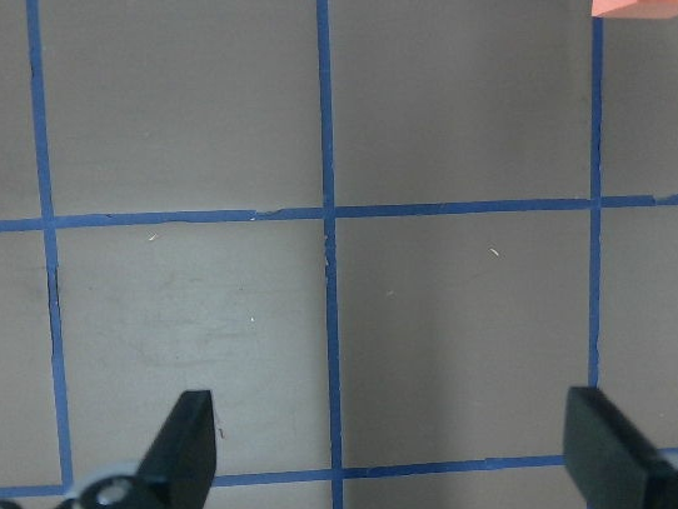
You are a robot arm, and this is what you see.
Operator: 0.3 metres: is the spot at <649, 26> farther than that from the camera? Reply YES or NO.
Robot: YES.
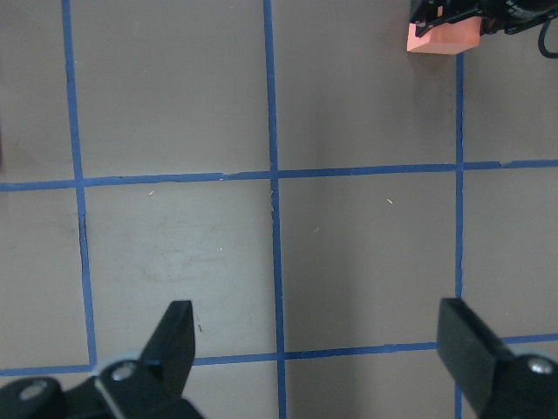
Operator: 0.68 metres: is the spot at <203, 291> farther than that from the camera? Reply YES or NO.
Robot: NO.
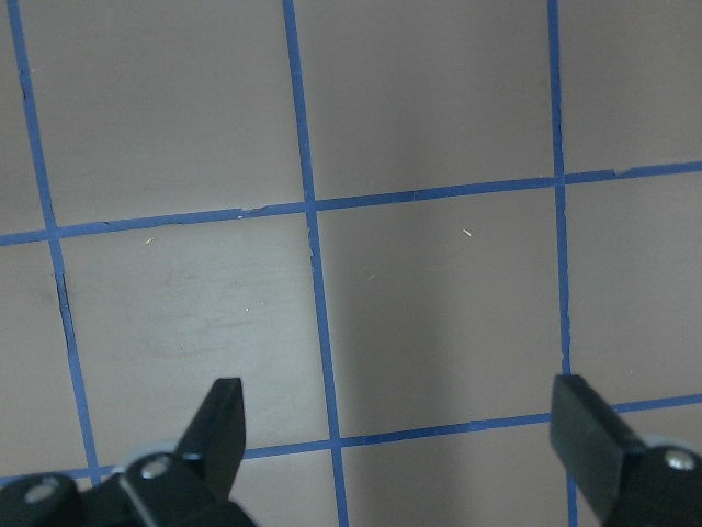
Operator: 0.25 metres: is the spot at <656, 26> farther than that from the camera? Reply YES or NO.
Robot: YES.
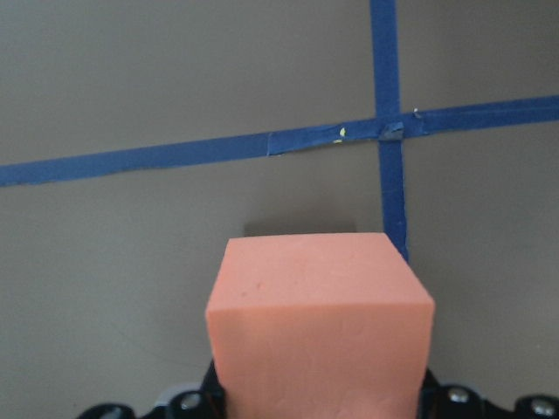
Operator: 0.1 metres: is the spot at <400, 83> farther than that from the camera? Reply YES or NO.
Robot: YES.
